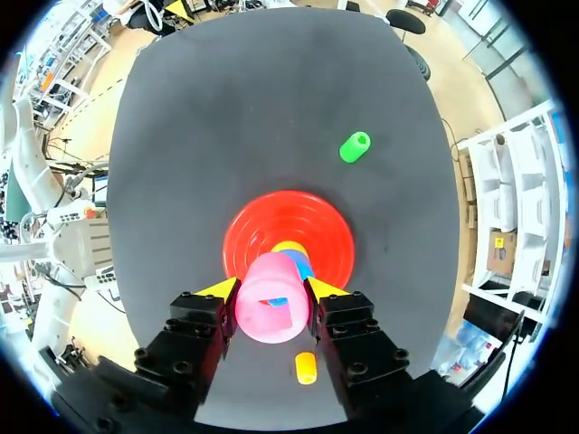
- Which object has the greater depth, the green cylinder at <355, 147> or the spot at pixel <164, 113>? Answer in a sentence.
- Of the green cylinder at <355, 147> and the spot at pixel <164, 113>, the one with the larger depth is the spot at pixel <164, 113>.
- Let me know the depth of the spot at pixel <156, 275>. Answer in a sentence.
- The spot at pixel <156, 275> is at a depth of 26.3 cm.
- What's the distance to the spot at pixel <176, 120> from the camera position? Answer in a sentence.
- Along the camera's viewing axis, the spot at pixel <176, 120> is 26.5 cm out.
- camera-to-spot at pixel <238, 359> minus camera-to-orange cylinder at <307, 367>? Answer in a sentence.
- Depth-wise, the spot at pixel <238, 359> exceeds the orange cylinder at <307, 367> by 3.9 cm.
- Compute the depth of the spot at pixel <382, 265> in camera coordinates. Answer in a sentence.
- In this image, the depth of the spot at pixel <382, 265> is roughly 24.1 cm.
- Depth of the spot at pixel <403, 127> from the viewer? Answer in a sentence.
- The range from the camera to the spot at pixel <403, 127> is 24.0 cm.
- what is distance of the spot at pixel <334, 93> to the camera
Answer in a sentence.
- In this image, the depth of the spot at pixel <334, 93> is roughly 24.9 cm.
